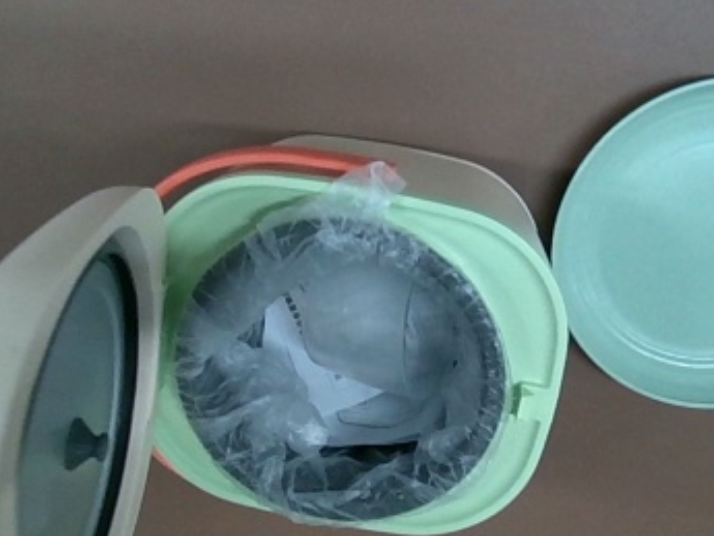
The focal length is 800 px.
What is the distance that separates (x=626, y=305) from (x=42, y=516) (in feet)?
1.143

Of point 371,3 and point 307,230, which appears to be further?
point 371,3

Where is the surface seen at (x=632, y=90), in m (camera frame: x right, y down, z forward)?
(0.158, -0.102, 0.451)

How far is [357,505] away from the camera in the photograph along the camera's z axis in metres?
0.347

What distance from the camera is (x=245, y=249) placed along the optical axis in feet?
1.064

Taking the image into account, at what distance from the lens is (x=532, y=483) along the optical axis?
540 mm

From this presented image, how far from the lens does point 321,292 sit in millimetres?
327

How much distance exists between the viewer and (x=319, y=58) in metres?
0.472

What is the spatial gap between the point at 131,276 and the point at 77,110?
0.776 ft

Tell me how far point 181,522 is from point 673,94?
0.444m

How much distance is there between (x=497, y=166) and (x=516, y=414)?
0.195 metres

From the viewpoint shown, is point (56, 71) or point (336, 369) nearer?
point (336, 369)

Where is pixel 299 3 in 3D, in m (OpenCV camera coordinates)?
(-0.033, -0.153, 0.464)

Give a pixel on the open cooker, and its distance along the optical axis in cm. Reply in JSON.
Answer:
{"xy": [346, 348], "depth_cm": 33.5}

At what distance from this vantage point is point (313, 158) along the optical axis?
13.23 inches

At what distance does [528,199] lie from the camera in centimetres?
47.9

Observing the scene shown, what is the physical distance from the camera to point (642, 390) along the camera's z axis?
1.572 ft

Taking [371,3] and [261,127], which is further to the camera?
[261,127]

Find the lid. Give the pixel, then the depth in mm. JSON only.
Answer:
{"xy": [13, 423], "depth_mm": 195}
